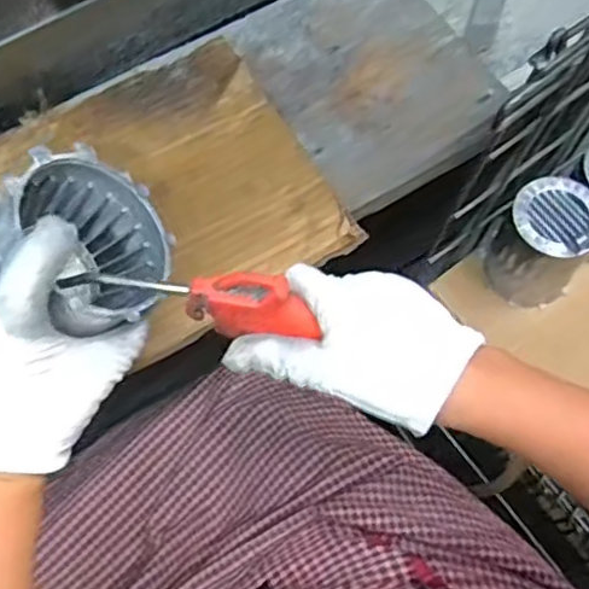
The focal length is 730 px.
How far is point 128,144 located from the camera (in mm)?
547

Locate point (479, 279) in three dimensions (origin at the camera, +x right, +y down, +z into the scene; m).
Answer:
(0.199, -0.015, 0.779)

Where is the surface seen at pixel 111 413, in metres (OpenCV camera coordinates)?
(-0.199, 0.130, 0.789)

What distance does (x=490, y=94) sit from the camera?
0.567 metres

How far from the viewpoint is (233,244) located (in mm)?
521

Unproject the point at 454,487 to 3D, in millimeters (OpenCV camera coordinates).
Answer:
(130, 157, 583)

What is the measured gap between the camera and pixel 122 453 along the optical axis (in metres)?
0.704

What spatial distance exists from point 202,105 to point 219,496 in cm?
32.7

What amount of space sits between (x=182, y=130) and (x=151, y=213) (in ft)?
0.486

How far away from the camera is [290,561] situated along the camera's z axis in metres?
0.539

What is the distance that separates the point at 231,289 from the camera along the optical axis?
1.251 ft

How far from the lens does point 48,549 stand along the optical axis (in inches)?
24.75

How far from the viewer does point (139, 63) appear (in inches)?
23.88

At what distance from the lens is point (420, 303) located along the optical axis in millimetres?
420

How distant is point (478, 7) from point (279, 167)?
30.5 centimetres

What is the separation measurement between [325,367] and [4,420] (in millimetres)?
172

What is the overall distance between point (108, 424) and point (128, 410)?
2.6 centimetres
